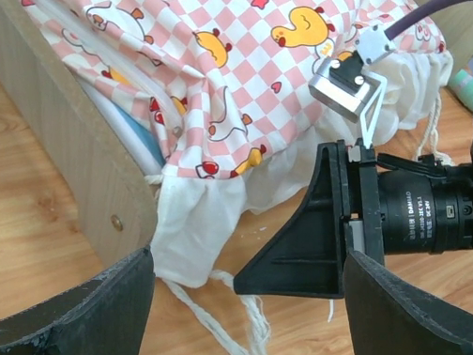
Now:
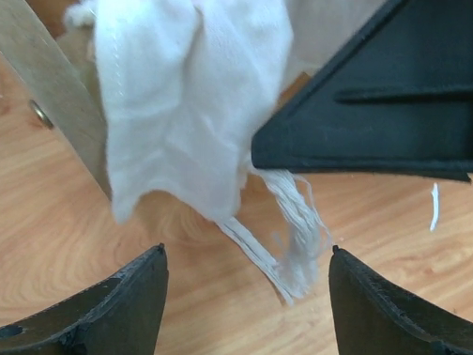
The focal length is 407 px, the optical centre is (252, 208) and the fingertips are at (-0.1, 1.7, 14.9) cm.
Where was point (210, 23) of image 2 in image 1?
[210, 192]
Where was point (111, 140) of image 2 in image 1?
[153, 241]
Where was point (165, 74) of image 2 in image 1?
[186, 211]
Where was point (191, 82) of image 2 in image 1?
[197, 216]
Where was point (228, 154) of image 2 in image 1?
[208, 255]
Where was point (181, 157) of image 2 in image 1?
[176, 256]
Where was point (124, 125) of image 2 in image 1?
[160, 234]
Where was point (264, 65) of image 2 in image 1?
[234, 211]
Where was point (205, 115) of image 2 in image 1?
[195, 235]
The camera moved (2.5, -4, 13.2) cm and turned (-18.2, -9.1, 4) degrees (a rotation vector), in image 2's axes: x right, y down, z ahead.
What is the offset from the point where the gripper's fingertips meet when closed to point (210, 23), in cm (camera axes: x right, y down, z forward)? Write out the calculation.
Same point in image 1: (210, 192)
Lens distortion: small
Corrected for the turn = (210, 192) rotated by (18.2, 9.1, -4) degrees = (269, 57)
Shift in x = 269 - 210 = 59 px
Pixels from centre = 269 - 252 = 17 px
Depth = (focal length × move right - pixels from centre × move ahead) / shift = (407 × 2.5 - 17 × 13.2) / 59 = (1017.5 - 224.4) / 59 = 793.1 / 59 = 13.4 cm
Right of the camera = (x - centre x) × depth / focal length = (210 - 252) × 13.4 / 407 = -1.4 cm
Down from the camera = (y - centre y) × depth / focal length = (23 - 208) × 13.4 / 407 = -6.1 cm
Offset = (right, down, depth) - fingertips = (-1.4, -6.1, 13.4) - (-0.1, 1.7, 14.9) = (-1.3, -7.8, -1.5) cm
Between the fingers? no
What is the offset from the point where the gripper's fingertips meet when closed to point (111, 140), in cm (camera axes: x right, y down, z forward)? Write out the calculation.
Same point in image 1: (153, 241)
Lens distortion: small
Corrected for the turn = (153, 241) rotated by (18.2, 9.1, -4) degrees = (216, 115)
Shift in x = 216 - 111 = 105 px
Pixels from centre = 216 - 252 = -36 px
Depth = (focal length × move right - pixels from centre × move ahead) / shift = (407 × 2.5 - (-36) × 13.2) / 105 = (1017.5 - (-475.2)) / 105 = 1492.7 / 105 = 14.2 cm
Right of the camera = (x - centre x) × depth / focal length = (111 - 252) × 14.2 / 407 = -4.9 cm
Down from the camera = (y - centre y) × depth / focal length = (140 - 208) × 14.2 / 407 = -2.4 cm
Offset = (right, down, depth) - fingertips = (-4.9, -2.4, 14.2) - (-0.1, 1.7, 14.9) = (-4.8, -4.1, -0.7) cm
Between the fingers? no
